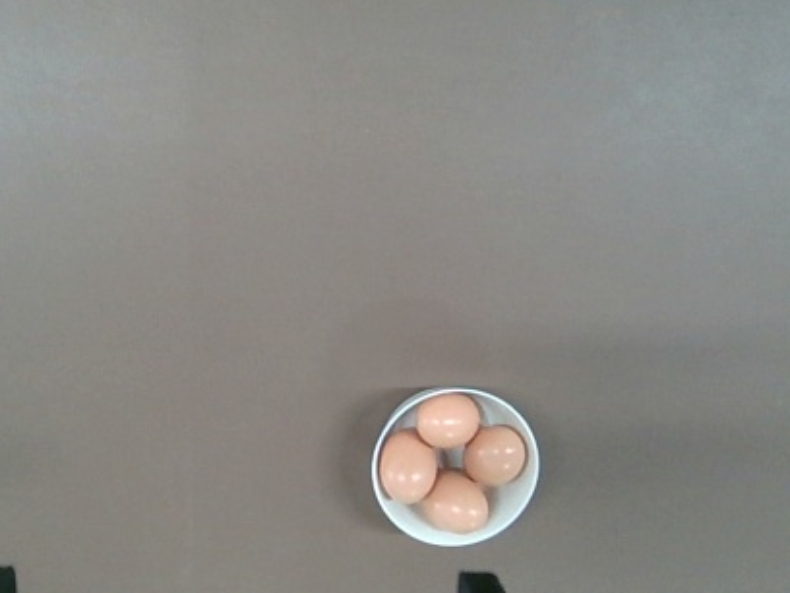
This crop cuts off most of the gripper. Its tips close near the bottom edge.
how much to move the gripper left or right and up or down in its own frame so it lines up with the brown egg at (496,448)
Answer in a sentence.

Go 15.8 cm right and 7.7 cm down.

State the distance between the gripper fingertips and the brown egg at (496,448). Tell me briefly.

Looks like 39.9 cm.

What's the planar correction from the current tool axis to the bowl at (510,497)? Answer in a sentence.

Move 17.2 cm right and 11.6 cm down.

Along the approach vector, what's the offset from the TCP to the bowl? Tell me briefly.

Around 36.8 cm to go.

